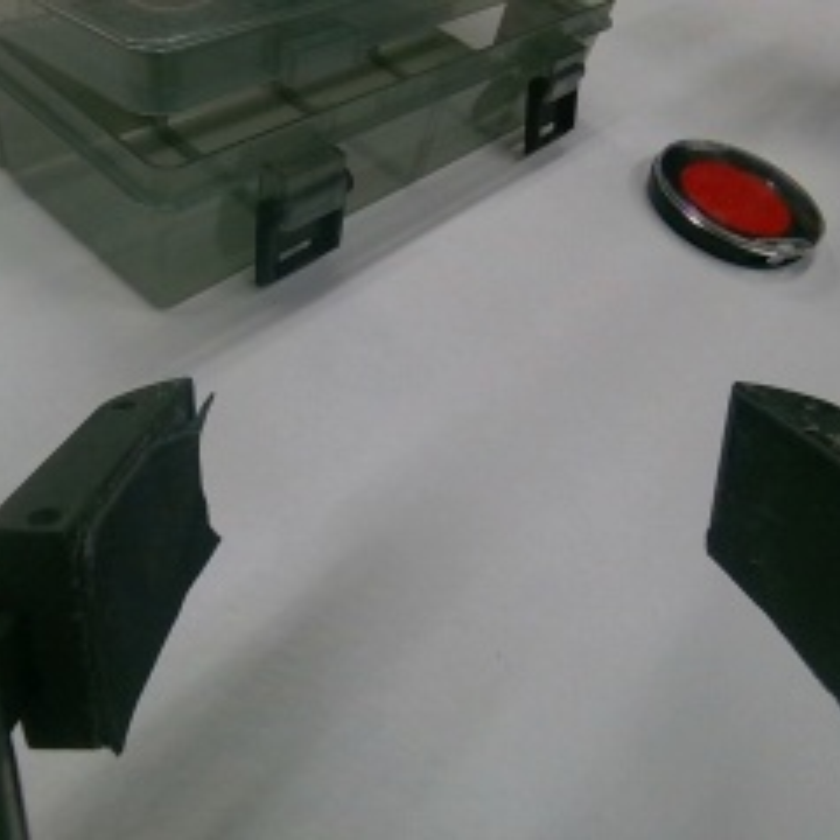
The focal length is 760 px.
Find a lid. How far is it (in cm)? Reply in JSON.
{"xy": [729, 201], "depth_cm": 26.1}
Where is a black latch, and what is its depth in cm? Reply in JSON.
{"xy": [306, 183], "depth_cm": 17.6}
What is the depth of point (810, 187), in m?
0.296
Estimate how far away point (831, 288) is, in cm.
25.5
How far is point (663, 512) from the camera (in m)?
0.181
